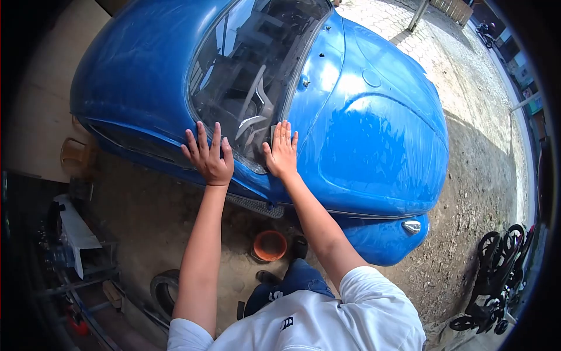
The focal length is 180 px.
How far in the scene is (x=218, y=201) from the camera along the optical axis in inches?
16.10

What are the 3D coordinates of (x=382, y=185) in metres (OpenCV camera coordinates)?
(0.399, 0.009, 0.608)

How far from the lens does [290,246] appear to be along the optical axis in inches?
55.37

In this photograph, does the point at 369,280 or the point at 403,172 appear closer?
the point at 369,280

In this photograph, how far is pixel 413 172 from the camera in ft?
1.99

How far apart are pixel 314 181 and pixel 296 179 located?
10.5 centimetres

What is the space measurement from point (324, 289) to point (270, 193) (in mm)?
401

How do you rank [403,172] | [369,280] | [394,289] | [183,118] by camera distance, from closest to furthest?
[394,289], [369,280], [183,118], [403,172]

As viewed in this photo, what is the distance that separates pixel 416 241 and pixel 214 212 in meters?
1.05

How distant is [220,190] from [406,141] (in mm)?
715

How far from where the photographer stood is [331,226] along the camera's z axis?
0.43 metres

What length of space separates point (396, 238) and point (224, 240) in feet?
4.38

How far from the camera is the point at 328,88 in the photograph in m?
0.57

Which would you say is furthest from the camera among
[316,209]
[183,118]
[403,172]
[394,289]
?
[403,172]

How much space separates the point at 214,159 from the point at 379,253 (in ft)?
2.75

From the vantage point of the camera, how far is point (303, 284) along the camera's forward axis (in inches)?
23.91

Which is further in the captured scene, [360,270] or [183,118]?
[183,118]

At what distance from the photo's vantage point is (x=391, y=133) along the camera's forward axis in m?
0.59

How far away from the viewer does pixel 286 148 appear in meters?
0.56

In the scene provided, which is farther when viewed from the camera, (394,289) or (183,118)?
(183,118)

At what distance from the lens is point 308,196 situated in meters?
0.49

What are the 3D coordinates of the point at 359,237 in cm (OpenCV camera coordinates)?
(38.6, 26.3, 77.2)

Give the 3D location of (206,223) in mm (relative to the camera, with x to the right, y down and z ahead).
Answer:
(-160, 91, 369)
